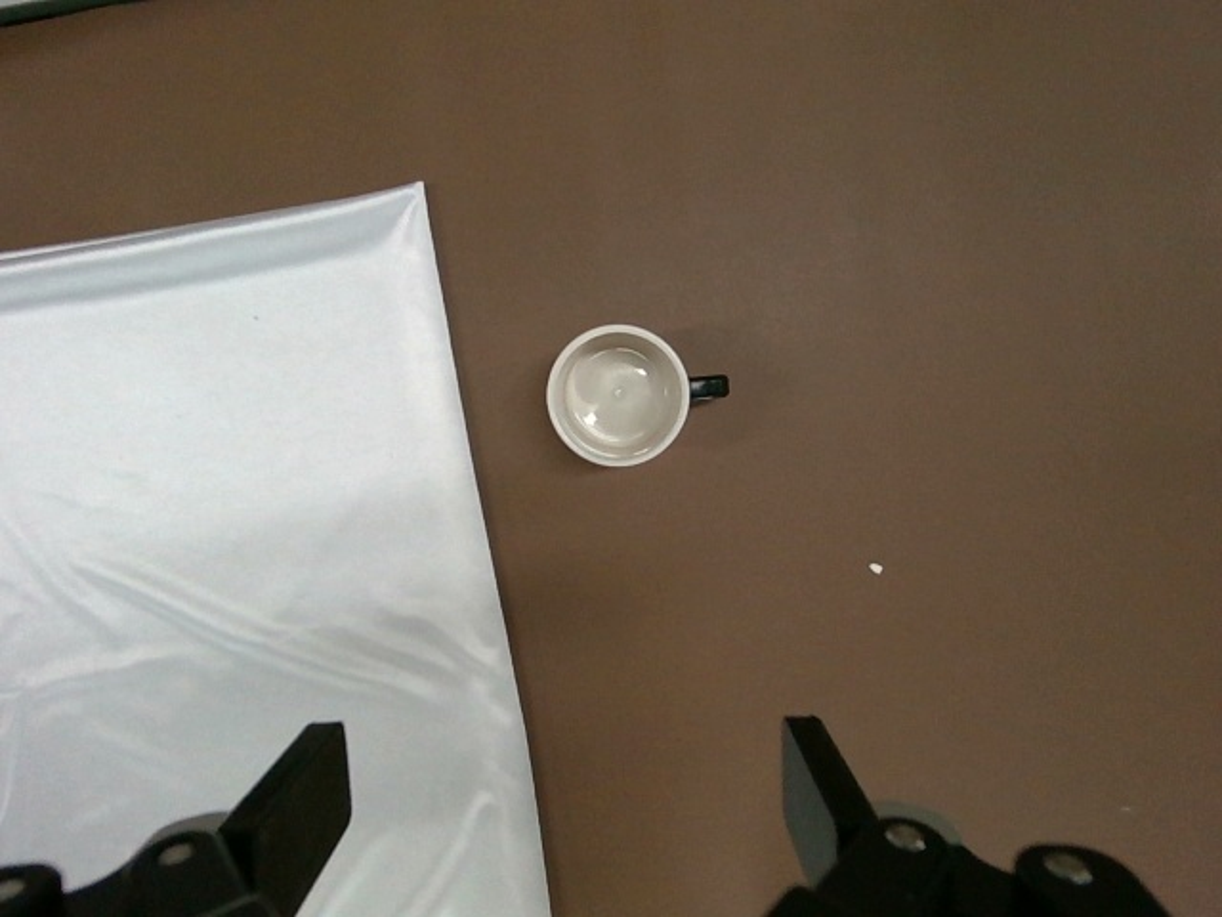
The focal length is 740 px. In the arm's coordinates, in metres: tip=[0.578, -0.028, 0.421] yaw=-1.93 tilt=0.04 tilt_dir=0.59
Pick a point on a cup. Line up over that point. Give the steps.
Cup: at (621, 392)
Going straight down, the gripper lands at: (615, 488)
Gap right in the image: about 0.006 m
Gap up in the image: about 0.075 m
Image right, in the arm's axes = (cos(yaw), sin(yaw)) = (cos(-1.93), sin(-1.93)) = (-0.352, -0.936)
Image up, in the arm's axes = (-sin(yaw), cos(yaw)) = (0.936, -0.352)
Move = gap right * image right + gap up * image up = 0.006 * (-0.352, -0.936) + 0.075 * (0.936, -0.352) = (0.068, -0.032) m
Target = tip + move = (0.578, -0.028) + (0.068, -0.032) = (0.646, -0.060) m
Length of the move = sqrt(0.068^2 + (-0.032)^2) = 0.075 m
Lined up before the move (within 0.02 m)? 0.075 >= 0.02, so no
